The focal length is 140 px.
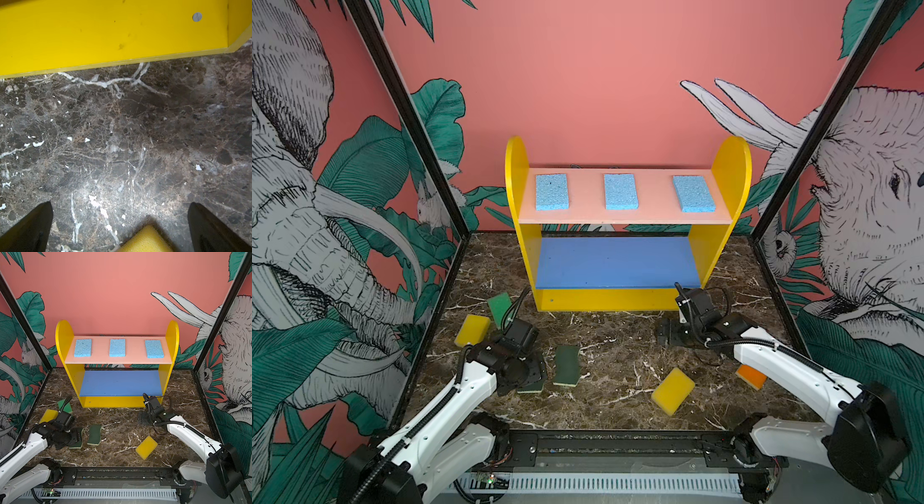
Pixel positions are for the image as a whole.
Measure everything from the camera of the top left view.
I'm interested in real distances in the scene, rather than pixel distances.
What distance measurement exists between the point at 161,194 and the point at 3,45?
0.317 m

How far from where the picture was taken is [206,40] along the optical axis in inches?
6.48

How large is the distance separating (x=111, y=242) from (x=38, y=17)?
1.059 feet

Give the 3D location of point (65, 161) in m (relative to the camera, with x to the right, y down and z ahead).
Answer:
(-0.093, 0.051, 0.209)

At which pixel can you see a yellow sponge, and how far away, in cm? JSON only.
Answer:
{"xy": [146, 240], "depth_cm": 16.3}

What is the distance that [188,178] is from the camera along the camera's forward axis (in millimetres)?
176

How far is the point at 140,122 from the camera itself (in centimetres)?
18.9

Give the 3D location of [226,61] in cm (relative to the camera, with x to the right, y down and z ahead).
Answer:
(11.5, -7.0, 17.1)

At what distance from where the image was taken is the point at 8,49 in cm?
21.8

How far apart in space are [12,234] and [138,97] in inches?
6.57

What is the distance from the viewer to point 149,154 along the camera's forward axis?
0.186 meters

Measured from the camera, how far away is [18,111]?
22.7 centimetres

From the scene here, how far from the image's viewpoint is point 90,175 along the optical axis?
201mm

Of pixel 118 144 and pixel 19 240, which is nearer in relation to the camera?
pixel 19 240

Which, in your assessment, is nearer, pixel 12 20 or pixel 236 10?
pixel 236 10

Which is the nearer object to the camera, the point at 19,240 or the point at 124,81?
the point at 19,240

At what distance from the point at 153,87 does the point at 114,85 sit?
5.4 centimetres

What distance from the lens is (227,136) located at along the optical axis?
0.169 meters
